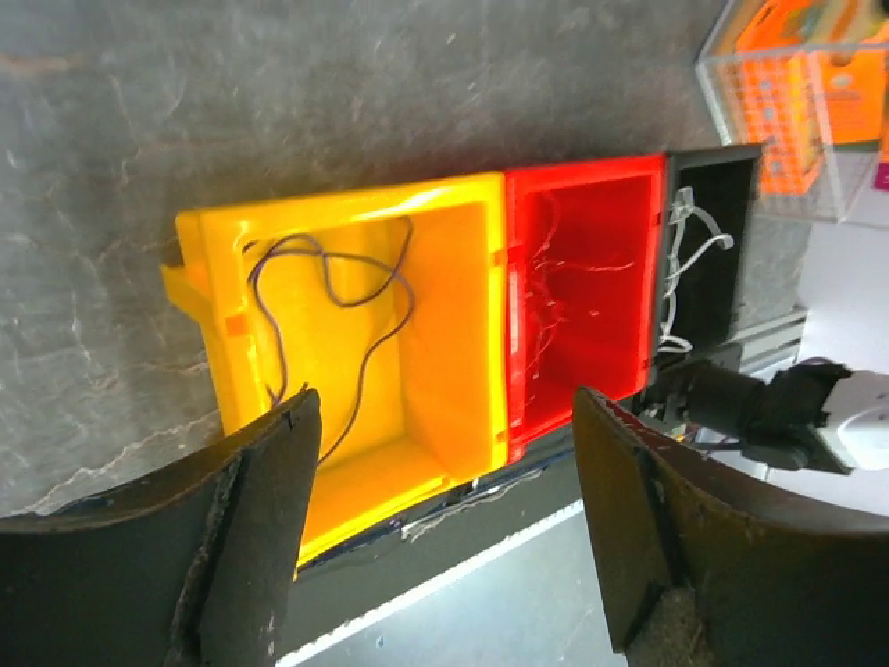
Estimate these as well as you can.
I need the yellow bin at pixel (427, 434) at the red bin at pixel (585, 229). Do I move it left or right in the picture? right
Considering only the image's vertical axis, to reach the yellow bin at pixel (427, 434), which way does the red bin at pixel (585, 229) need to move? down
would the gripper's fingertips end up beyond the yellow bin at pixel (427, 434) after going 3.3 cm forward? (yes/no) No.
